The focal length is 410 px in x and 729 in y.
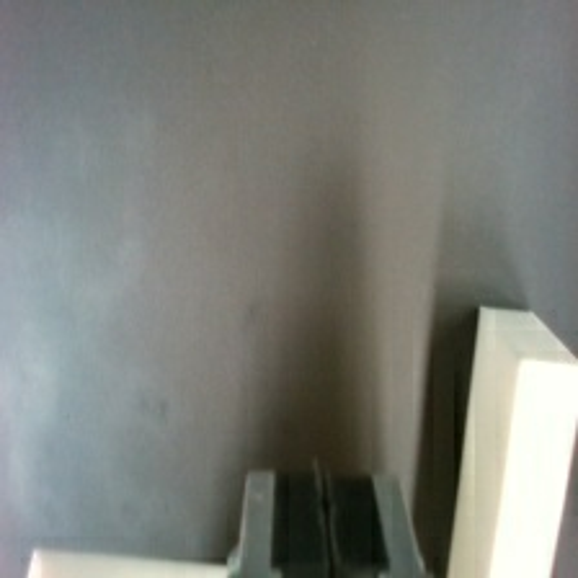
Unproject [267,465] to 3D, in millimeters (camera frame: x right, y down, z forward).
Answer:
(-11, 41, 165)

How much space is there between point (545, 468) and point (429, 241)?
0.182ft

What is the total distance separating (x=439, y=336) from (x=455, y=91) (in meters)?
0.051

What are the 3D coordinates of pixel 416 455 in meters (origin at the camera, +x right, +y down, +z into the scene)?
(0.050, 0.039, 0.165)

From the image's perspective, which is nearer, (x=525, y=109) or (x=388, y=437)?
(x=525, y=109)

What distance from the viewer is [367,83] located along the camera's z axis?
5.52 inches

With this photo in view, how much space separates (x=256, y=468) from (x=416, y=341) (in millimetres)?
69

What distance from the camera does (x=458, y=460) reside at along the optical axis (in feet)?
0.541

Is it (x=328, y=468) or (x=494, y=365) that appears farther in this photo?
(x=328, y=468)

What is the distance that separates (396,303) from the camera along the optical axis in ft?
0.504

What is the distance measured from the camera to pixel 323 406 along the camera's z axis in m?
0.161

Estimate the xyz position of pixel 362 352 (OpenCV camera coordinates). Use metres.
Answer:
(0.027, 0.015, 0.157)

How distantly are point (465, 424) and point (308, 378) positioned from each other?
0.208ft

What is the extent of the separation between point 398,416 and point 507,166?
0.065 meters

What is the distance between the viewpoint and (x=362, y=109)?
14.2cm

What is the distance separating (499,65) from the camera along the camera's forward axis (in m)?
0.139

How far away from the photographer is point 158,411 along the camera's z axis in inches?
6.33

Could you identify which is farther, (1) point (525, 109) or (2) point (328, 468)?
(2) point (328, 468)

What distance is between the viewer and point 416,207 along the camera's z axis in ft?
0.484

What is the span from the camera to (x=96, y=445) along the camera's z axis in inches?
6.42

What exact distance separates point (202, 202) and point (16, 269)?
0.071 m
